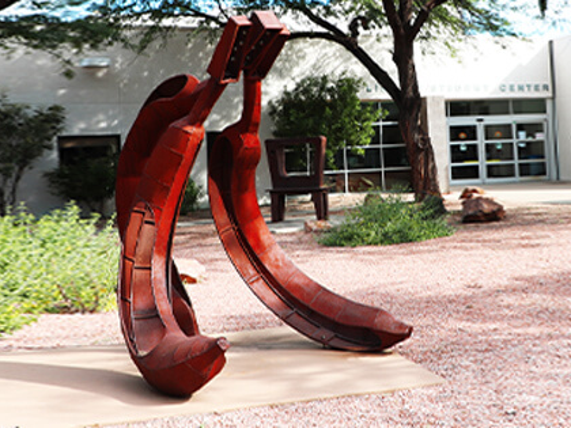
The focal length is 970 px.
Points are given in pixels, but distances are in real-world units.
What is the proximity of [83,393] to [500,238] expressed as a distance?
324 inches

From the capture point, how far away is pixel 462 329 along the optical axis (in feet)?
19.5

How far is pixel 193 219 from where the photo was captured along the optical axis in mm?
18193

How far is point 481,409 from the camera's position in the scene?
3.97 m

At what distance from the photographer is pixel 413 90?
16.5m

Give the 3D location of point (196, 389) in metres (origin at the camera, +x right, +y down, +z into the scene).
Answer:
(-0.39, 0.77, 4.29)

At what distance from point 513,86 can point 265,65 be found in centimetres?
2146

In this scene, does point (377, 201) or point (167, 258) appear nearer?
point (167, 258)

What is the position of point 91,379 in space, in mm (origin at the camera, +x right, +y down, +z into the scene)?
(-941, 810, 4781)

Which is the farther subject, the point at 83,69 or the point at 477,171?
the point at 477,171

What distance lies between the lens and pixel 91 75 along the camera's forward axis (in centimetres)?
1977

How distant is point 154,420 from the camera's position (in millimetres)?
4070

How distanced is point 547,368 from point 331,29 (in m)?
12.7

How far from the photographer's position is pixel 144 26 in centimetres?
1914

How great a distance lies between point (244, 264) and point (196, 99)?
1.11m

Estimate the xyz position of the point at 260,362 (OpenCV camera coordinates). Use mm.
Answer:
(-129, 779, 5089)

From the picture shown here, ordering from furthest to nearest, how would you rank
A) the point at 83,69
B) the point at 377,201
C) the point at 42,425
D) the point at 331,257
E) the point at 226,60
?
the point at 83,69 → the point at 377,201 → the point at 331,257 → the point at 226,60 → the point at 42,425

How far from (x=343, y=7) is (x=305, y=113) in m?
3.47

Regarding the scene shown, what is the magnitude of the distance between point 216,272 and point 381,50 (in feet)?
44.5

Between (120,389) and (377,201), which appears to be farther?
(377,201)

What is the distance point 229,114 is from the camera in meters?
20.8

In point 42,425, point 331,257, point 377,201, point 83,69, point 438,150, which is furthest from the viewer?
point 438,150

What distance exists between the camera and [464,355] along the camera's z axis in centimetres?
513
